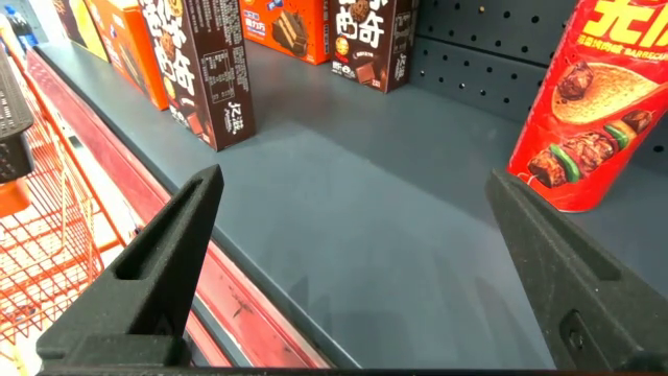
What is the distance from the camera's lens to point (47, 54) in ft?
1.643

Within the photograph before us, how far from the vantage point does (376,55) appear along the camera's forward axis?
0.385m

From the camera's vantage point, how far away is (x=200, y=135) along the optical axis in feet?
1.037

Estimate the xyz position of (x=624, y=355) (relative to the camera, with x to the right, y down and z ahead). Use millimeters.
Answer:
(54, 31, 64)

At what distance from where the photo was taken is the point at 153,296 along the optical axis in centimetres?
7.2

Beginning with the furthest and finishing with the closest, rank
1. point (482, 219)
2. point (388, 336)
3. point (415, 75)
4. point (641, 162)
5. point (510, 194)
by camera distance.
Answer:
point (415, 75) → point (641, 162) → point (482, 219) → point (388, 336) → point (510, 194)

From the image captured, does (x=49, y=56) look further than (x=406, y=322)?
Yes

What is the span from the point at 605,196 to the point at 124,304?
12.54 inches

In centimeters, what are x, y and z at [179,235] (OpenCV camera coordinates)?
(-4.0, 1.2, 8.7)

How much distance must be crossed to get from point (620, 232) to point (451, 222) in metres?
0.117

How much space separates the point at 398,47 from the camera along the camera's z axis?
0.376 m

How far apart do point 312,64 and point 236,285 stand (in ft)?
1.137

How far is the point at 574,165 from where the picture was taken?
22.3 cm

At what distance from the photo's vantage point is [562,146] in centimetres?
22.3

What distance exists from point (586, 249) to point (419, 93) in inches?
12.46

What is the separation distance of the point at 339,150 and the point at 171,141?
15.9 cm

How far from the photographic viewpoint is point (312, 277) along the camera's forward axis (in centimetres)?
20.0

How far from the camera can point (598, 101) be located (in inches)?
7.83

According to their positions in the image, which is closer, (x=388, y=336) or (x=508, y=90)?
(x=388, y=336)

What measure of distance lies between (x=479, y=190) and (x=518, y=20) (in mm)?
170

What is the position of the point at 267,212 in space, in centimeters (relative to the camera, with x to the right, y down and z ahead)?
(-4.6, 1.6, 24.0)

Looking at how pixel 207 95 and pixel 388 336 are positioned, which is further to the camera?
pixel 207 95

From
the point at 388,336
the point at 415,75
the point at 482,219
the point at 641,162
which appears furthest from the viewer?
the point at 415,75
